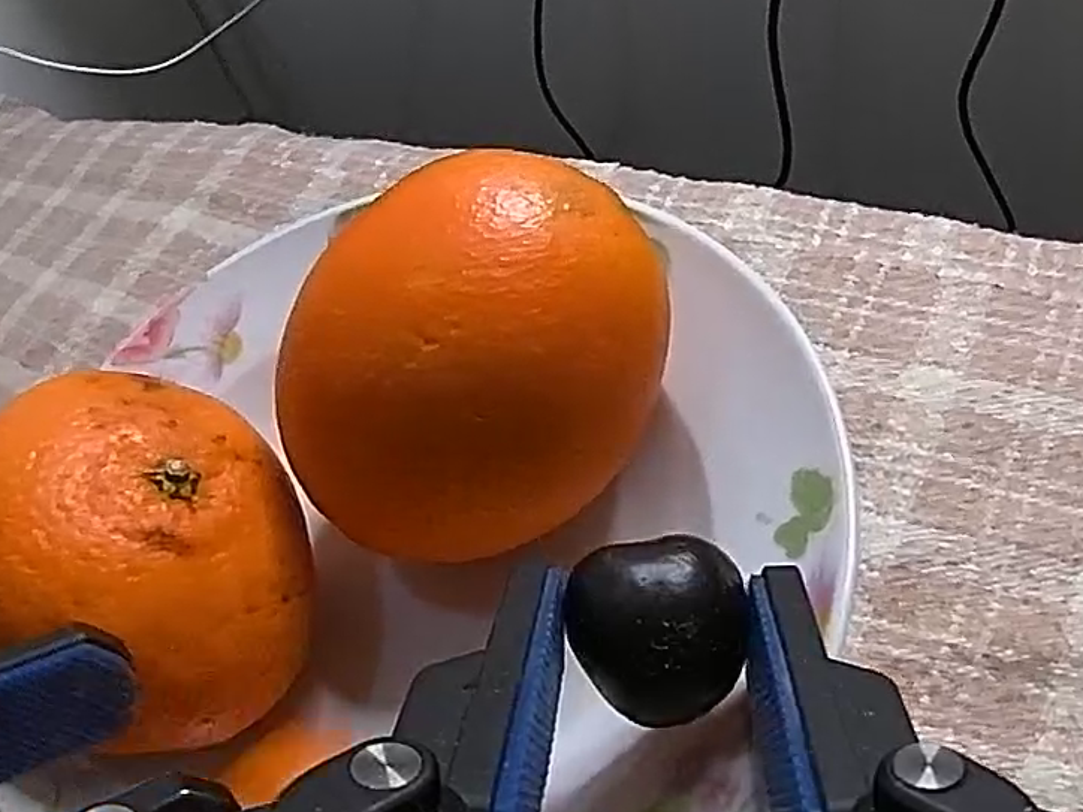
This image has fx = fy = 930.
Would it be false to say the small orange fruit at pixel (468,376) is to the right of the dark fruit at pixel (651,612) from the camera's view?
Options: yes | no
yes
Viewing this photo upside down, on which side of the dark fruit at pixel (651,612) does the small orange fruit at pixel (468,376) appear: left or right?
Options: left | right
right
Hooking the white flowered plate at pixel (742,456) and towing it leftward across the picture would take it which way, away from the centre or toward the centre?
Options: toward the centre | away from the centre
toward the centre
